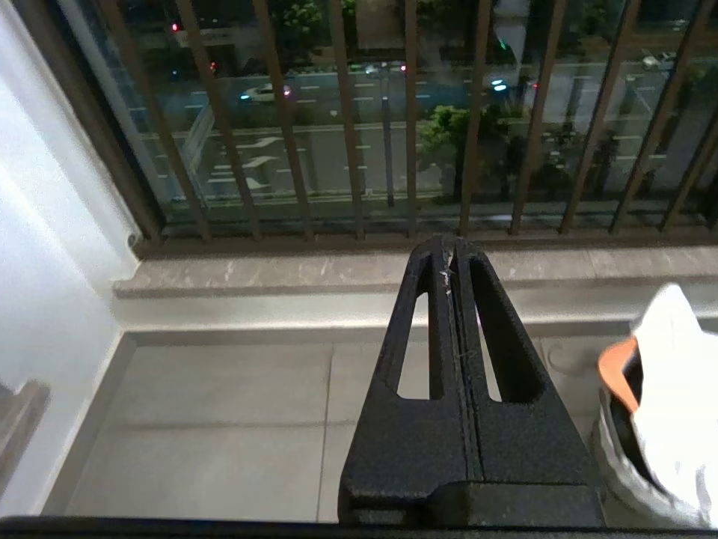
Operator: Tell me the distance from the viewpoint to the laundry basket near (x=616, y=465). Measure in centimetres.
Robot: It's 83.5 centimetres away.
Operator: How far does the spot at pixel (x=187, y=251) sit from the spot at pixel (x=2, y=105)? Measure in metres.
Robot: About 0.453 metres.
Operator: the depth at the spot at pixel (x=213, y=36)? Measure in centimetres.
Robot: The depth is 88.6 centimetres.
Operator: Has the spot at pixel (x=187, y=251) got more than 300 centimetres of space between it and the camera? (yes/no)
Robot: no
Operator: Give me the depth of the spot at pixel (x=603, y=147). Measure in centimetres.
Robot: Maybe 100.5 centimetres.
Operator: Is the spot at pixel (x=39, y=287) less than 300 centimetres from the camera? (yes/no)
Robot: yes
